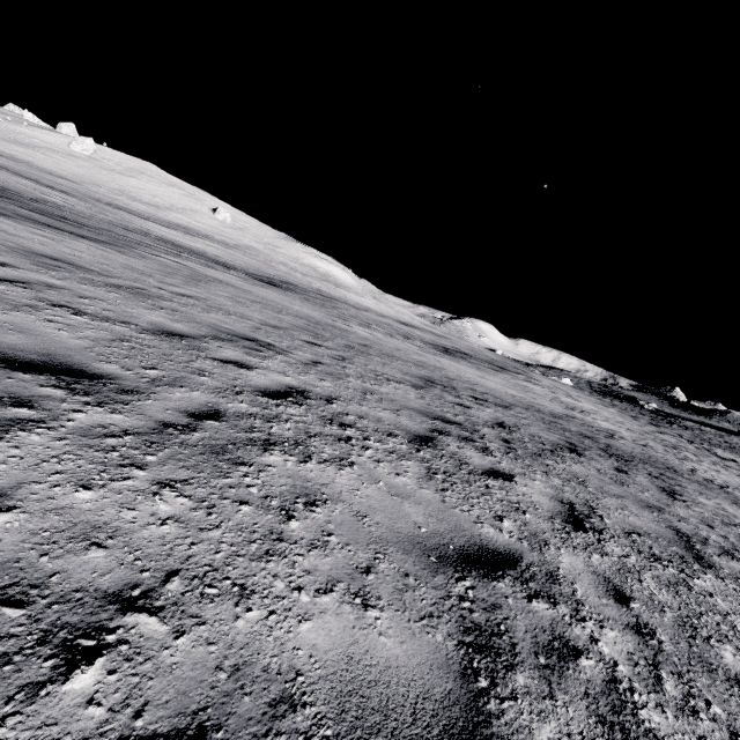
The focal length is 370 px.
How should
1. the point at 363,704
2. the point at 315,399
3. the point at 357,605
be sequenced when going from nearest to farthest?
the point at 363,704 → the point at 357,605 → the point at 315,399

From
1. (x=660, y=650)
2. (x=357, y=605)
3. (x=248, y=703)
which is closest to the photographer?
(x=248, y=703)

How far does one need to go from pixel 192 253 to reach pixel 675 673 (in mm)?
26938

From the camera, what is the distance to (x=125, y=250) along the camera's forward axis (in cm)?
1287

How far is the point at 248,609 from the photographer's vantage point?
71.1 inches

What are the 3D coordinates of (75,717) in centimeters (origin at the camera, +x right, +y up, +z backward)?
(-96, -114, -121)

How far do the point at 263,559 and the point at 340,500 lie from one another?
98 centimetres

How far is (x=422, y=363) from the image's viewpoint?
575 inches

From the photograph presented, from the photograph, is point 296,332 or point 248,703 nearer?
point 248,703

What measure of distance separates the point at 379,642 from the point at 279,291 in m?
20.9

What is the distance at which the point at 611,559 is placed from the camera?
3.98m

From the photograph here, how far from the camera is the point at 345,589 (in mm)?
2164

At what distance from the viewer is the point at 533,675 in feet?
6.85

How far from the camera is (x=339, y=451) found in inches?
155

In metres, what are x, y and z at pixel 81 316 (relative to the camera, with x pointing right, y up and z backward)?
(-3.80, 0.71, -4.88)

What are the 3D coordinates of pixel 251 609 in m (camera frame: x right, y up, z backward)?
(-0.58, -1.17, -1.81)

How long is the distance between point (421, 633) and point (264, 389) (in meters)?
3.51

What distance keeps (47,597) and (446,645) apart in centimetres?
193

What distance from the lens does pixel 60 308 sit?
487 centimetres

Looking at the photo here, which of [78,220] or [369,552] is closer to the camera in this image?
[369,552]

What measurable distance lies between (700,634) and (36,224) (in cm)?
1596

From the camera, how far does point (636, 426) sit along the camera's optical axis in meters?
30.5

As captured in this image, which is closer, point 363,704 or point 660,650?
point 363,704
